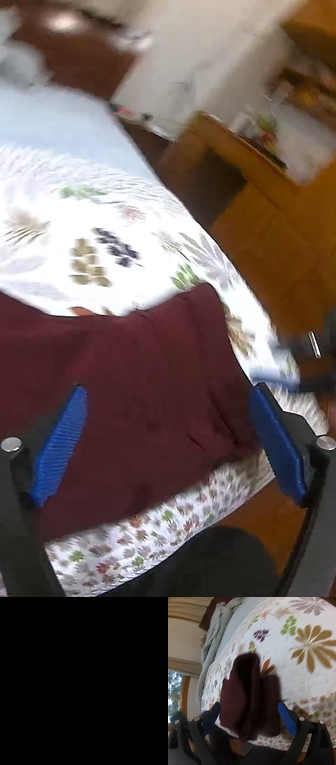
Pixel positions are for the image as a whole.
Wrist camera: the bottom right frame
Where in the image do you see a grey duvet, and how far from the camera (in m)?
(215, 629), 0.931 m

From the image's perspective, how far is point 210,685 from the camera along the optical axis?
0.829m

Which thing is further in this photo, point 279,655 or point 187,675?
point 187,675

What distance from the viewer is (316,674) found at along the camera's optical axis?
0.391 feet

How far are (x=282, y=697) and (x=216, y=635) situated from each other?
1.223 metres

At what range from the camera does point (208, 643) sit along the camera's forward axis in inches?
41.98

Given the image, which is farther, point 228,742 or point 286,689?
point 228,742

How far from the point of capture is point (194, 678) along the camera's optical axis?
158.2 centimetres

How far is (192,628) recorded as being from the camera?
1.430 m

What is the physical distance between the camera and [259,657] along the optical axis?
0.881ft

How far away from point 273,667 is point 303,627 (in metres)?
0.152

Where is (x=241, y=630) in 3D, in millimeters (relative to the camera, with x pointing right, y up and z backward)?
(-68, 351, -465)

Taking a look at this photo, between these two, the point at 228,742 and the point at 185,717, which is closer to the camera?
the point at 228,742

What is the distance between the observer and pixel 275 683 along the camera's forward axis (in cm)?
18.6

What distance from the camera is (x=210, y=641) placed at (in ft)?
3.361

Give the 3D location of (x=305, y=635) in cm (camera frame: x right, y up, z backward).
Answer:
(13.4, 11.5, -14.1)

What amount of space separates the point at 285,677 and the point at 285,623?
18.1cm

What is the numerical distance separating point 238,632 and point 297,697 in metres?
0.579
